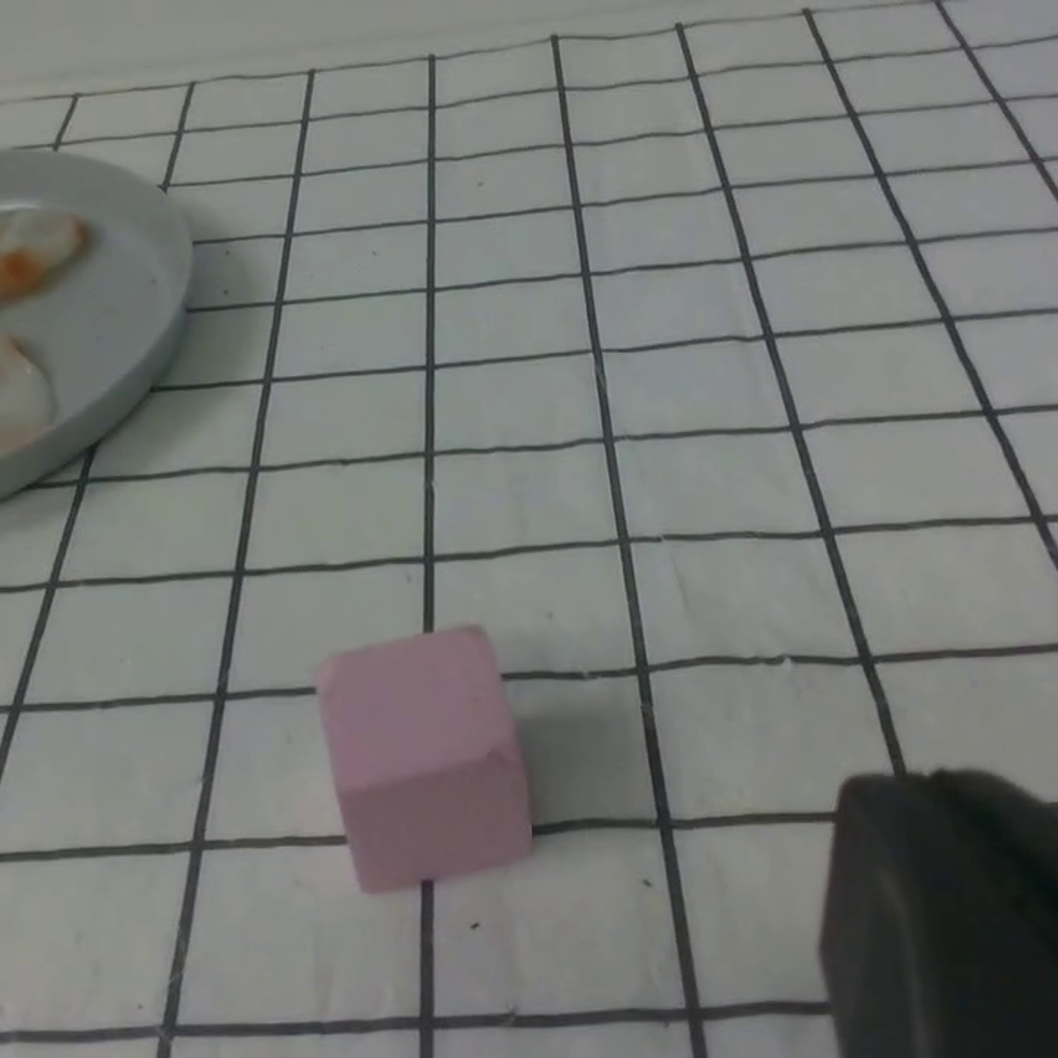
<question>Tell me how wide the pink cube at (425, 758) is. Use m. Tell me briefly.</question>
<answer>My estimate is 0.034 metres.</answer>
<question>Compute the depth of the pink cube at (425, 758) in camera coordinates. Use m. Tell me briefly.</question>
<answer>It's 0.241 metres away.</answer>
